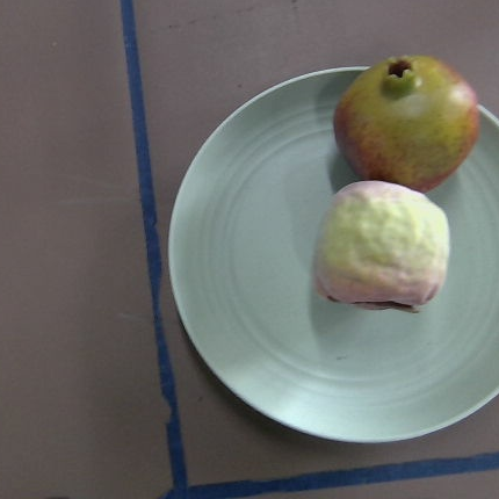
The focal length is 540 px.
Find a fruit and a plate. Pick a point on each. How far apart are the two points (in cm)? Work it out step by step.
Fruit: pixel (405, 122), depth ≈ 28.3 cm
Plate: pixel (341, 371), depth ≈ 33.5 cm
Difference across the image ≈ 14.8 cm
Depth difference = 33.5 - 28.3 = 5.2 cm
Straight-line distance = sqrt(difference across the image^2 + depth difference^2) = sqrt(14.8^2 + 5.2^2) = 15.7 cm
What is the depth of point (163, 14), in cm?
41.2
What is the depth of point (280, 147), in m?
0.363
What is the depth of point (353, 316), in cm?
34.1
